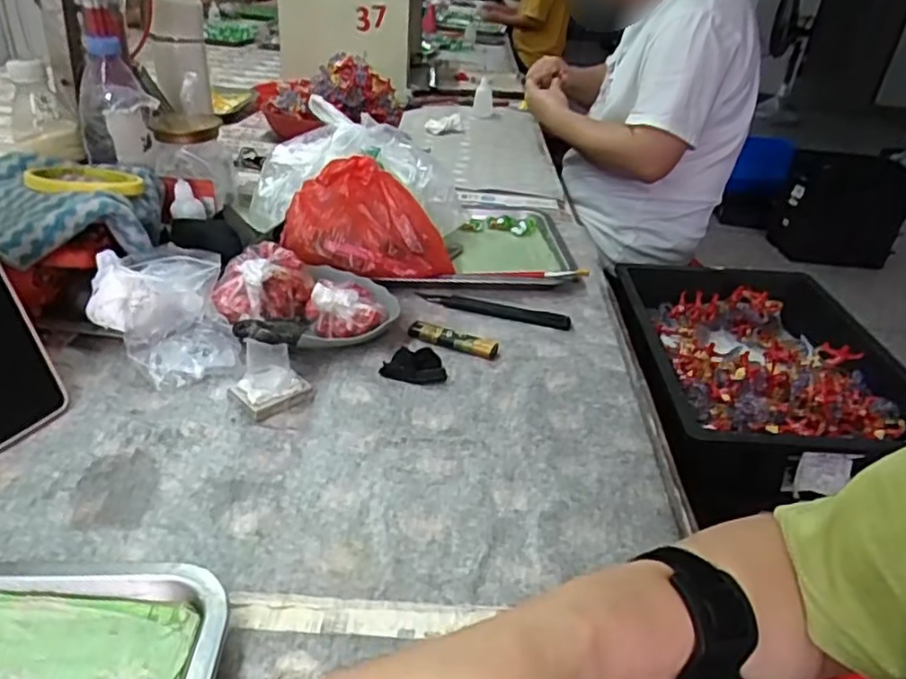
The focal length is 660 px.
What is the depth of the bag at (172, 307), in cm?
52.6
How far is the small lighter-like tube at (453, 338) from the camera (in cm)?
57.7
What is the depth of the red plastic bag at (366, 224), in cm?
63.0
